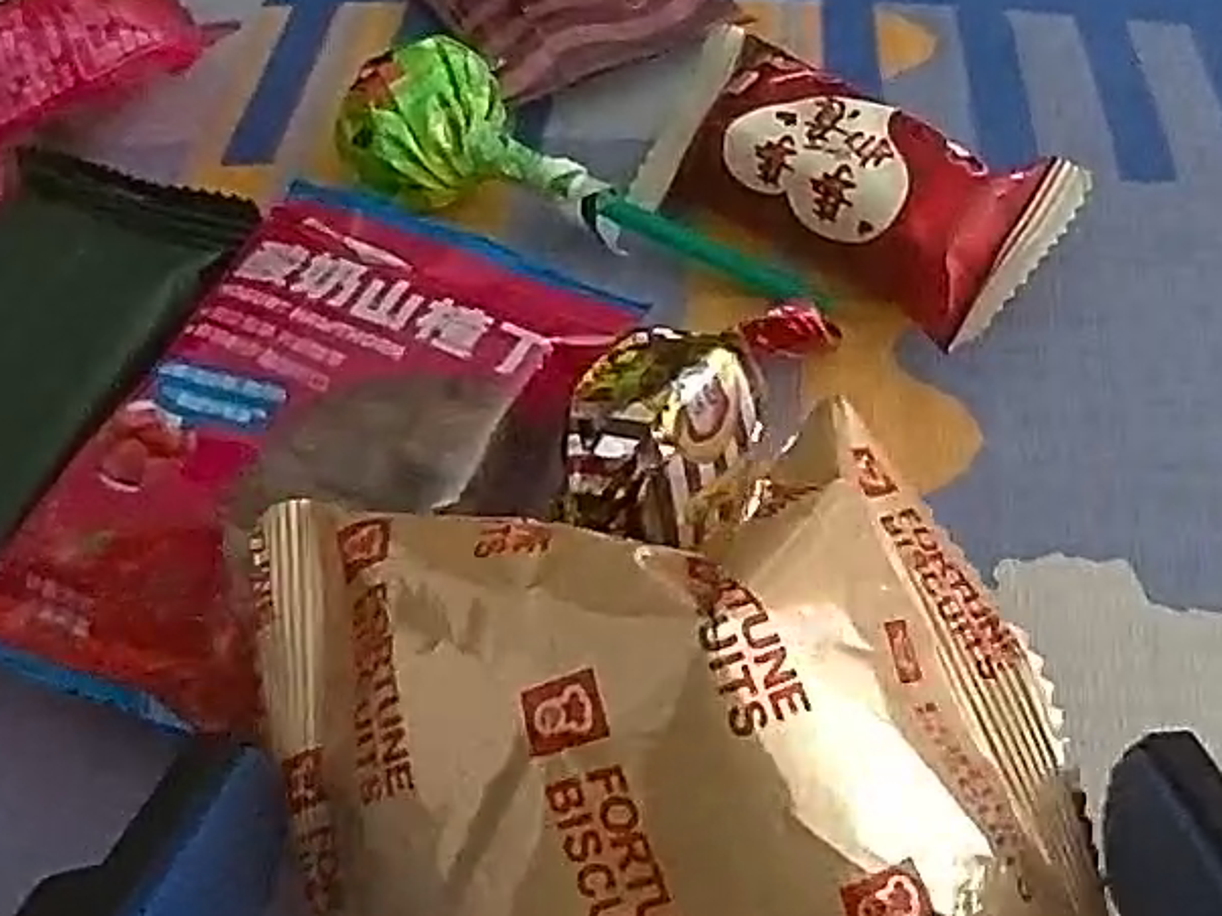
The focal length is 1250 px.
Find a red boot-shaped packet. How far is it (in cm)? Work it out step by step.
Pixel: (781, 148)
Edges: (820, 271), (900, 109)
Size in pixels = sqrt((900 - 820)**2 + (271 - 109)**2) = 181 px
True size ~ 2.5 cm
Distance = focal length * true size / size in pixels = 1250 * 2.5 / 181 = 17.3 cm
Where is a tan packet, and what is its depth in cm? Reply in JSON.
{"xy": [625, 817], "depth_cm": 9.8}
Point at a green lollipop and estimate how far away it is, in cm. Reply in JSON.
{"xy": [422, 120], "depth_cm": 17.1}
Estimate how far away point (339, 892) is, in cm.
10.4
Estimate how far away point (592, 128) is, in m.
0.197
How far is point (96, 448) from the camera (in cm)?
13.8
